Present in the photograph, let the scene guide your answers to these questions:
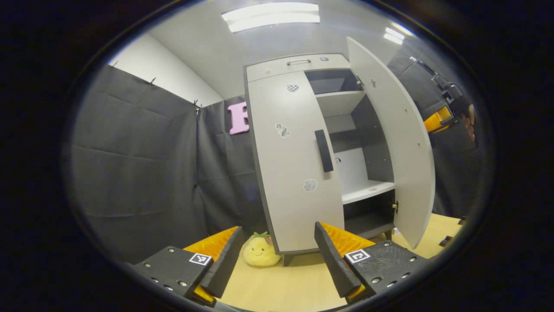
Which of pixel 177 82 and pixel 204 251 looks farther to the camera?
pixel 177 82

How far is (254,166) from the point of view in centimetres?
102.3

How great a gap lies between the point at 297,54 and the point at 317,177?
0.657 metres

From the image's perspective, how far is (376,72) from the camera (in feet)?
0.940

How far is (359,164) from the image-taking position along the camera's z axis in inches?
27.84

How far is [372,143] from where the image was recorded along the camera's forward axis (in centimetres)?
54.2

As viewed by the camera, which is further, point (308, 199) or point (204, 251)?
point (308, 199)

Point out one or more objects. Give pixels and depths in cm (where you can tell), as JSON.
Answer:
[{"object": "tall pale-grey double-door shoe cabinet", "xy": [298, 173], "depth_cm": 44.5}, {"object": "light wooden tabletop", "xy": [298, 281]}, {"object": "green tuft", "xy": [262, 235], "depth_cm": 57.8}, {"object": "vertical black bar handle", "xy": [324, 151], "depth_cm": 40.4}]

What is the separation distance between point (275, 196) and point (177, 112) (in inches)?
42.04

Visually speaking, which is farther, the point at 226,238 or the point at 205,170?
the point at 205,170

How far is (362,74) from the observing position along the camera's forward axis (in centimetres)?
38.6

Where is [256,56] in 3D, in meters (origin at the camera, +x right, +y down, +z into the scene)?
(-0.297, -1.719, 1.535)

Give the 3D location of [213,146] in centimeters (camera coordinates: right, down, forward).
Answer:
(-51.9, -10.9, 104.6)

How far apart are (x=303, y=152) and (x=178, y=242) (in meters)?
0.959

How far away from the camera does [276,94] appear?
1.600ft

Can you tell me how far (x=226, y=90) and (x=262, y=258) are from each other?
9.433ft

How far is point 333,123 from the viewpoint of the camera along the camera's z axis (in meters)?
0.752

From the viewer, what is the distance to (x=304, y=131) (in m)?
0.452
